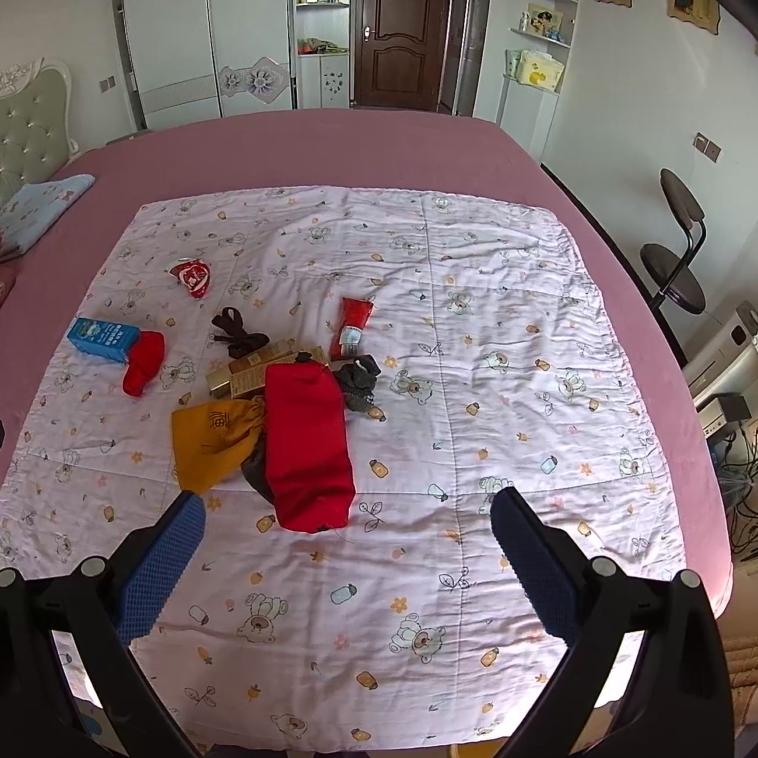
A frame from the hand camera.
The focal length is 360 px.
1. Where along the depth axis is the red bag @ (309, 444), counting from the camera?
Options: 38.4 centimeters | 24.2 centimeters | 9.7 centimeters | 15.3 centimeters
38.4 centimeters
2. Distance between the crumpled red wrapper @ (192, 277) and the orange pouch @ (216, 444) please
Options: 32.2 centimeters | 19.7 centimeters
32.2 centimeters
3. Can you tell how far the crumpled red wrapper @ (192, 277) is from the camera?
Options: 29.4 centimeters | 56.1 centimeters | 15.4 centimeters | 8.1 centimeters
56.1 centimeters
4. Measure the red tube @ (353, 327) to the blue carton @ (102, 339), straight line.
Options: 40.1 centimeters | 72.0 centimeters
40.1 centimeters
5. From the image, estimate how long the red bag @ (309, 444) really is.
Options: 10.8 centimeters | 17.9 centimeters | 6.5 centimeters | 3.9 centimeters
17.9 centimeters
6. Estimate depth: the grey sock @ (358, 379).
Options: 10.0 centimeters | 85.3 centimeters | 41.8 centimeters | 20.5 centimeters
41.8 centimeters
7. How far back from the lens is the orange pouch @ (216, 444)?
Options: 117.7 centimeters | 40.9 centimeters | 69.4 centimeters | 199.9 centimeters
40.9 centimeters
